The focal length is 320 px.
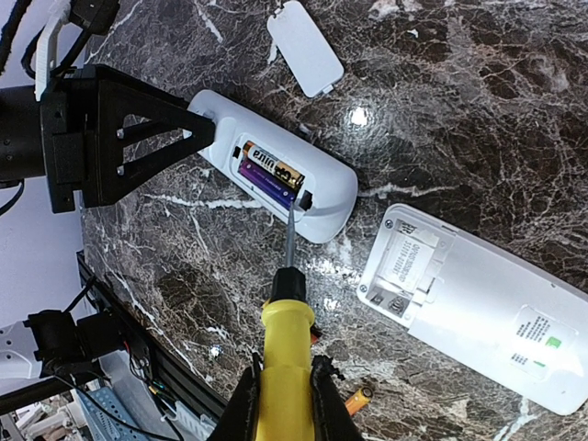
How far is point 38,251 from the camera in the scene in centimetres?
46.8

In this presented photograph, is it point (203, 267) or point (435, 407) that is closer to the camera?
point (435, 407)

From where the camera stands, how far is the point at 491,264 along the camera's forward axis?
0.110m

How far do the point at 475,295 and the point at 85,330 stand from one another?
44.8 cm

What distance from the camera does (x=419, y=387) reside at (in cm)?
15.4

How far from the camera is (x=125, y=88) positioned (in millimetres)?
132

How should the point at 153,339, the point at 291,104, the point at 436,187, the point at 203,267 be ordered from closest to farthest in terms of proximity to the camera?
the point at 436,187 → the point at 291,104 → the point at 203,267 → the point at 153,339

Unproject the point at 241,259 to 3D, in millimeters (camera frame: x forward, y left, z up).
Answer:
(226, 32, -28)

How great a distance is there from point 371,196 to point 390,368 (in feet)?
0.332

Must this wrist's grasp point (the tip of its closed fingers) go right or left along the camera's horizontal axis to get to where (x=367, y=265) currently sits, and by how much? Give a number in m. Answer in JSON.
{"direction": "right", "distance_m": 0.040}

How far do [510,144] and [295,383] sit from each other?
0.419ft

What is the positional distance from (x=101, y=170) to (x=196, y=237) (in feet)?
0.402

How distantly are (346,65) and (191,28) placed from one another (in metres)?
0.154

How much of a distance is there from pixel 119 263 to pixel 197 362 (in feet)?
0.589

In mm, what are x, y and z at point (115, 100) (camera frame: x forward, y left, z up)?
(129, 82, 58)

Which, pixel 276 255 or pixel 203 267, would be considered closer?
pixel 276 255

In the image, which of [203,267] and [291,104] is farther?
[203,267]

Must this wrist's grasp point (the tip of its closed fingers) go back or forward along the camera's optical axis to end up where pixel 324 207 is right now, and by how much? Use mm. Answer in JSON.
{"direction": "forward", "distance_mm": 62}

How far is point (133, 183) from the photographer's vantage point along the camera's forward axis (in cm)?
16.2

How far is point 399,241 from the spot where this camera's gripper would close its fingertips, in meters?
0.081

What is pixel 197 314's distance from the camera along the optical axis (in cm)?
27.7

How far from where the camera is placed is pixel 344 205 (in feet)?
0.510

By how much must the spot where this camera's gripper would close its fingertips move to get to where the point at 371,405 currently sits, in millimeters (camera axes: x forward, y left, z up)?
(82, -56, -68)

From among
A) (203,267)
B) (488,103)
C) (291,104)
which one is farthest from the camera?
(203,267)

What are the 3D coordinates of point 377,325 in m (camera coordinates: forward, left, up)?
(0.166, -0.052, -0.059)

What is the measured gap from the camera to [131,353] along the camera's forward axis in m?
0.394

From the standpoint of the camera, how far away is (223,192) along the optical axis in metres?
0.225
